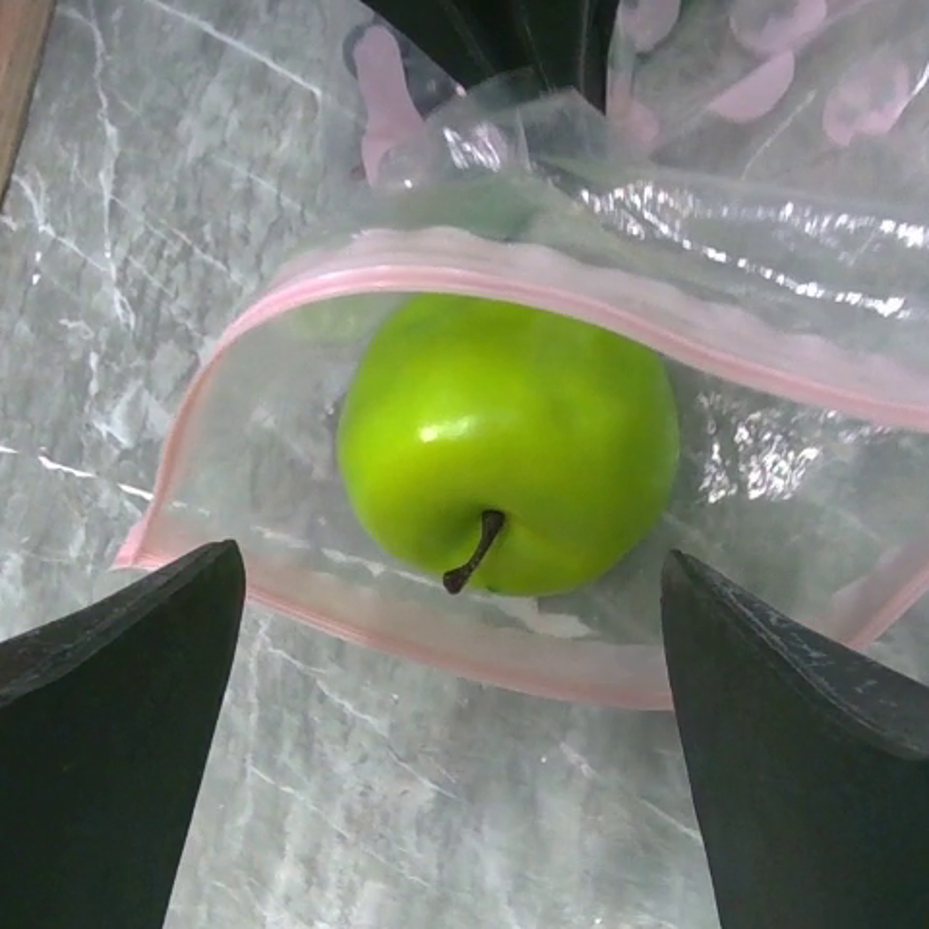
Query: Advance the TCP 0.013 meters along its approach direction: would it remain short of the green apple? Reply YES or NO.
Result: YES
Query: how far left or right do the fingers have to go to be in line with the green apple
Roughly is fine. Tell me briefly.
Result: Approximately 0.01 meters right.
